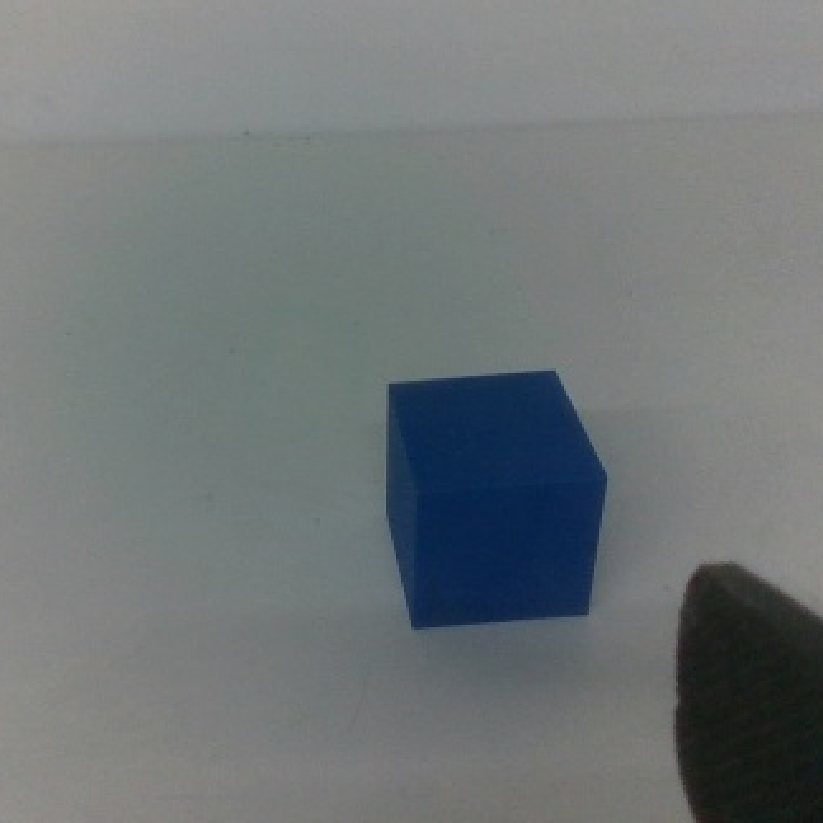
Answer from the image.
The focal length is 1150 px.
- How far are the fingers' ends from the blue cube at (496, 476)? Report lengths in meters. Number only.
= 0.180
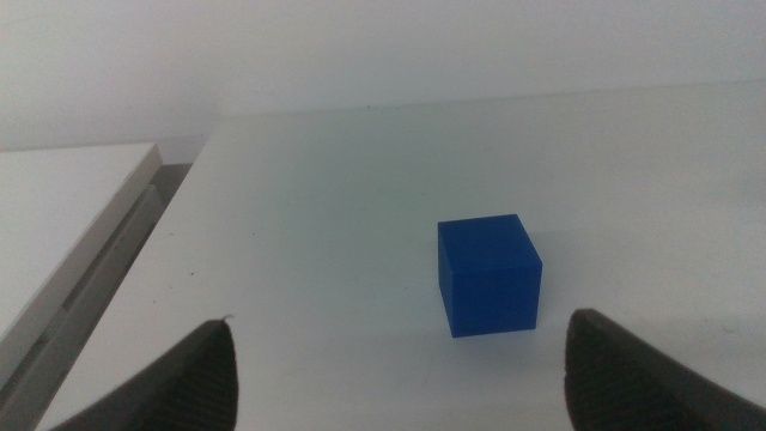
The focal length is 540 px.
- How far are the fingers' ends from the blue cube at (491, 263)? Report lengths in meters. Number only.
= 0.181
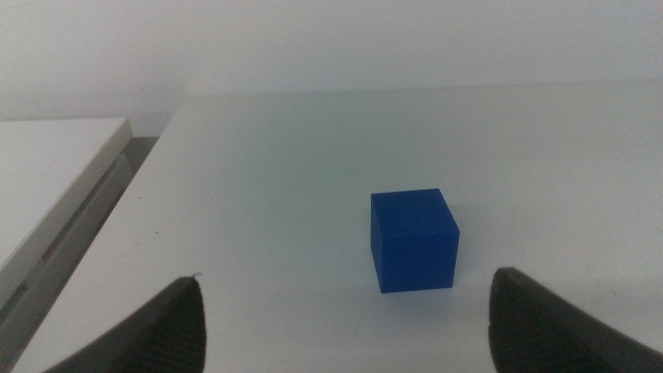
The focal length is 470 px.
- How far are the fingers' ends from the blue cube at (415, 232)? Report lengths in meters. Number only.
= 0.180
